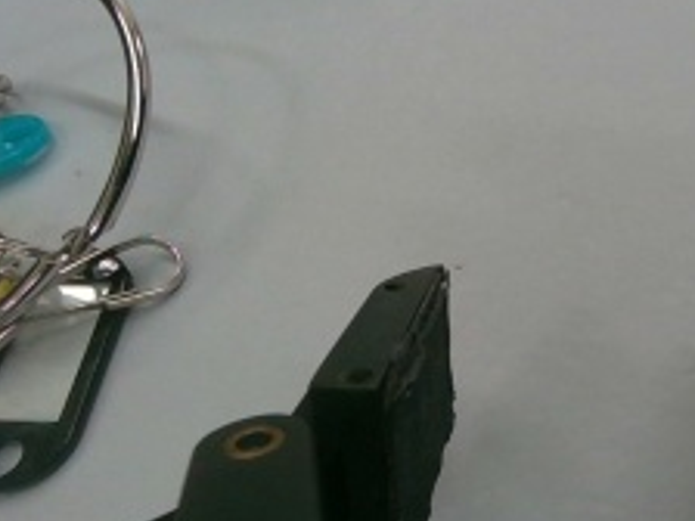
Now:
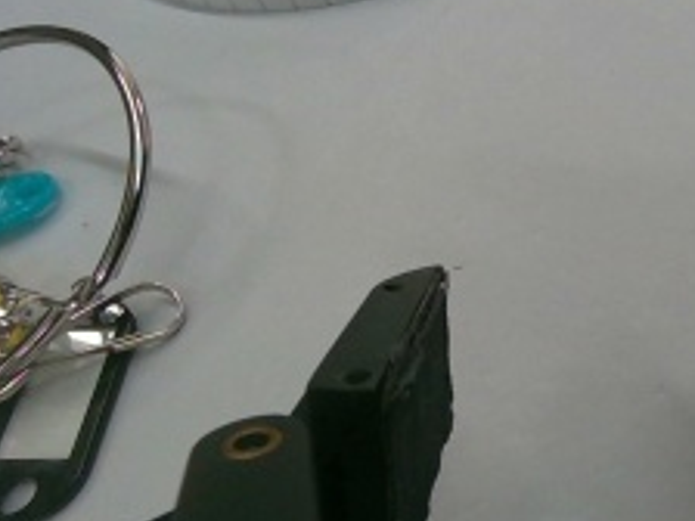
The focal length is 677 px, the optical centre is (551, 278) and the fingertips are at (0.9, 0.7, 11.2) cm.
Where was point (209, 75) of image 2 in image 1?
[213, 19]
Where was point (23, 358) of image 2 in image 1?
[9, 312]
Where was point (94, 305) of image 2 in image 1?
[87, 258]
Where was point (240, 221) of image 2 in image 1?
[244, 175]
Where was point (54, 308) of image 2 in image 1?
[43, 260]
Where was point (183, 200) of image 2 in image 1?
[183, 150]
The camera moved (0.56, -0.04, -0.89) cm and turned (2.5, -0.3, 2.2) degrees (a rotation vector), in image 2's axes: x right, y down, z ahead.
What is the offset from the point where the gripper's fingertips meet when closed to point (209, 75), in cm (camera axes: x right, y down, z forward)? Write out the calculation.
Match in image 1: (213, 19)
Lens distortion: small
With the camera's turn undone = (213, 19) rotated by (-2.5, 0.3, -2.2) degrees = (214, 66)
Shift in y = 66 - 75 = -9 px, too small to triangulate
Depth: about 19.1 cm
Right of the camera = (x - centre x) * depth / focal length = (209 - 551) * 19.1 / 677 = -9.6 cm
Down from the camera = (y - centre y) * depth / focal length = (75 - 278) * 19.1 / 677 = -5.7 cm
Offset = (right, down, depth) - fingertips = (-9.6, -5.7, 19.1) - (0.9, 0.7, 11.2) = (-10.5, -6.4, 7.9) cm
Is that point where the fingertips would close? no
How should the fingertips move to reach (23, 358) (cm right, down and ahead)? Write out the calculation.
Match in image 1: (9, 312)
Lens distortion: small
With the camera's turn undone = (9, 312) rotated by (-2.5, 0.3, -2.2) degrees = (15, 362)
Shift in x = 15 - 23 = -8 px, too small to triangulate
Depth: about 12.7 cm
Right of the camera = (x - centre x) * depth / focal length = (23 - 551) * 12.7 / 677 = -9.9 cm
Down from the camera = (y - centre y) * depth / focal length = (358 - 278) * 12.7 / 677 = 1.5 cm
Offset = (right, down, depth) - fingertips = (-9.9, 1.5, 12.7) - (0.9, 0.7, 11.2) = (-10.8, 0.8, 1.5) cm
Is that point where the fingertips would close? no
